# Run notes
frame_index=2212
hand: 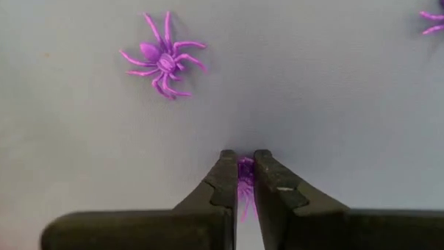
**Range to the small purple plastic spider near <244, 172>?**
10.3 centimetres

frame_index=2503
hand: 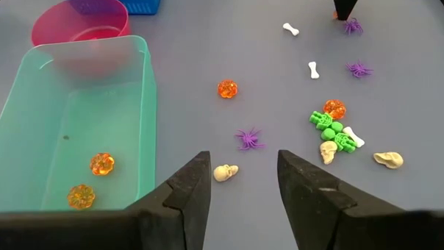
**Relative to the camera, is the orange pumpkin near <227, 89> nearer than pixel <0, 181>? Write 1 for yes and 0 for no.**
0

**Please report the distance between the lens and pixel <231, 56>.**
32.5 centimetres

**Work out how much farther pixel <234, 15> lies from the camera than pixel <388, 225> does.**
32.3 centimetres

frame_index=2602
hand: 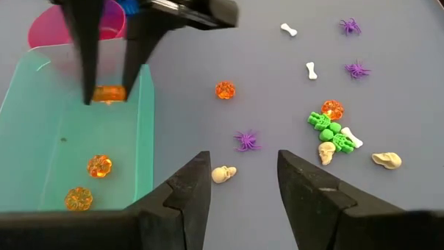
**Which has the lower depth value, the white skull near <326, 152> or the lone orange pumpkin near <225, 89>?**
the white skull

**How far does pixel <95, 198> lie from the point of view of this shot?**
23.6 centimetres

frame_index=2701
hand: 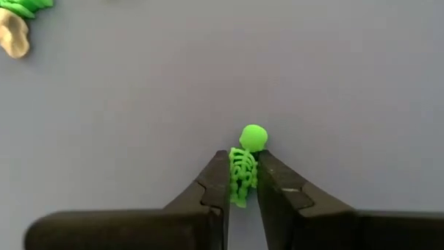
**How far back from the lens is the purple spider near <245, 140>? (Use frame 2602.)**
25.7 centimetres

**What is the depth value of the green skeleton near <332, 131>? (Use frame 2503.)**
25.3 centimetres

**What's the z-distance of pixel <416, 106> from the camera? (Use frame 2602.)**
27.7 centimetres

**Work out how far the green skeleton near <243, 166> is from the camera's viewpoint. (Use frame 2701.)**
9.7 centimetres

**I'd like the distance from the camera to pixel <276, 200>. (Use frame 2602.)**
23.0 centimetres

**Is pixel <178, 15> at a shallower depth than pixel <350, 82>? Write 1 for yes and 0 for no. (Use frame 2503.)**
0

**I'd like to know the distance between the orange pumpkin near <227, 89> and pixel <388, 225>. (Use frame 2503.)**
25.4 centimetres

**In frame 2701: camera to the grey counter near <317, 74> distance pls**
10.8 centimetres

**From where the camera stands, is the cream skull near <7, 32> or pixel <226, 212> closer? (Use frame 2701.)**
pixel <226, 212>

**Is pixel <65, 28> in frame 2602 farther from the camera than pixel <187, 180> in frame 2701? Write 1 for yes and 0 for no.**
1

